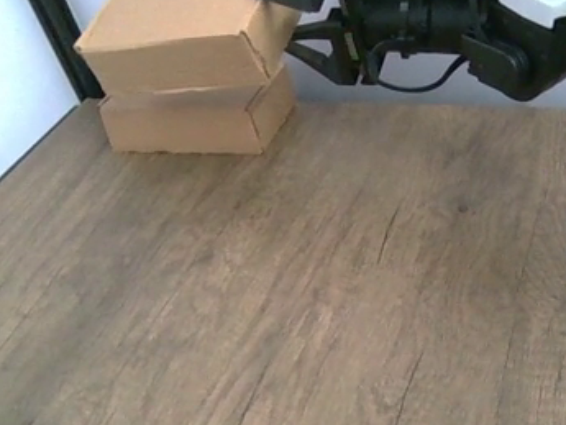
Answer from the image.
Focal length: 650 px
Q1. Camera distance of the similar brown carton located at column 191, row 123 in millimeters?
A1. 680 mm

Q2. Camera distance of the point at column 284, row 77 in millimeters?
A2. 701 mm

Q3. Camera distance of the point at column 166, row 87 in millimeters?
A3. 615 mm

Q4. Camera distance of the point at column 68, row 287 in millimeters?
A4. 582 mm

